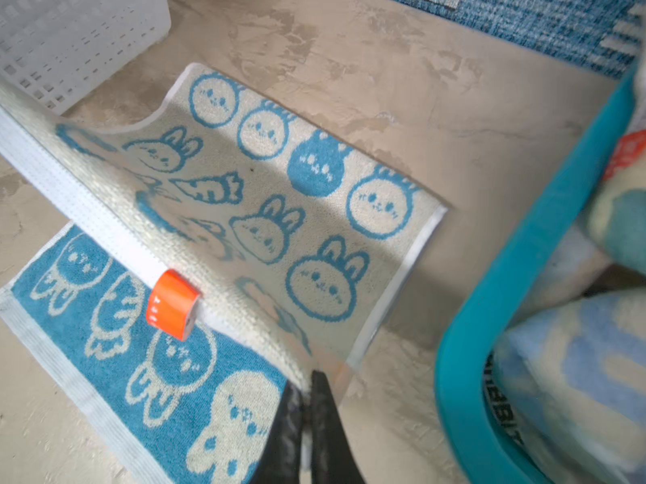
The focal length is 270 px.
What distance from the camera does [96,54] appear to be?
25.1 centimetres

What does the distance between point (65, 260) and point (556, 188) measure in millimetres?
323

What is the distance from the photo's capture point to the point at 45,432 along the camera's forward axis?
6.87 inches

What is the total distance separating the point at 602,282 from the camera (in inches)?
4.95

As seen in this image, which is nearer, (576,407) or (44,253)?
(576,407)

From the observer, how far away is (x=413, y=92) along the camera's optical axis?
0.266m

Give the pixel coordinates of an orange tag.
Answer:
(172, 303)

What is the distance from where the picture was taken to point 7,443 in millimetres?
172

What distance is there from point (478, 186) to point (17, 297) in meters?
0.384

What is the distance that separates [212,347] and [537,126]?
0.318 metres

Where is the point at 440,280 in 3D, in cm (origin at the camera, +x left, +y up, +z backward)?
(-8.5, -2.6, -20.6)

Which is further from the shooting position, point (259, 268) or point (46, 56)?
point (46, 56)

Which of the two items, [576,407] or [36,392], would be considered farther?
[36,392]

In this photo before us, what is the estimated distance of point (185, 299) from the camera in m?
0.097

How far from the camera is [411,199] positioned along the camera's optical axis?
0.218 m

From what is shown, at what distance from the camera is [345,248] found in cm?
20.5

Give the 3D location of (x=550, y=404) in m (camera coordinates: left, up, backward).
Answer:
(-0.087, -0.058, -0.111)

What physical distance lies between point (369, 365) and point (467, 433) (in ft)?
0.347
